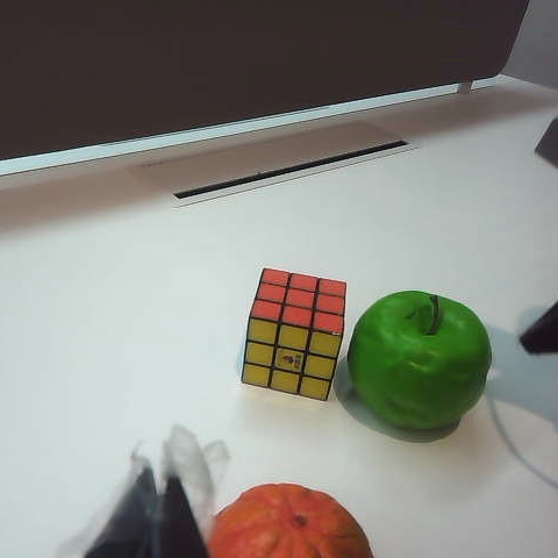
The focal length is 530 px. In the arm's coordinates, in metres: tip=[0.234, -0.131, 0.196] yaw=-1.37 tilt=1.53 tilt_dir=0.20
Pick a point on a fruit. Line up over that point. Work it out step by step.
Fruit: at (274, 520)
Going straight down, the gripper lands: below the picture
Offset right in the picture ≈ 0.034 m
Offset up in the picture ≈ 0.063 m
Picture right, in the arm's axes = (cos(yaw), sin(yaw)) = (cos(-1.37), sin(-1.37)) = (0.199, -0.980)
Picture up, in the arm's axes = (-sin(yaw), cos(yaw)) = (0.980, 0.199)
Move = offset right × picture right + offset up × picture up = 0.034 × (0.199, -0.980) + 0.063 × (0.980, 0.199) = (0.069, -0.021) m
New position = tip + move = (0.234, -0.131) + (0.069, -0.021) = (0.303, -0.152) m
Length of the move = √(0.069² + (-0.021)²) = 0.072 m
Lined up to begin with (within 0.02 m)? 0.072 ≥ 0.02, so no
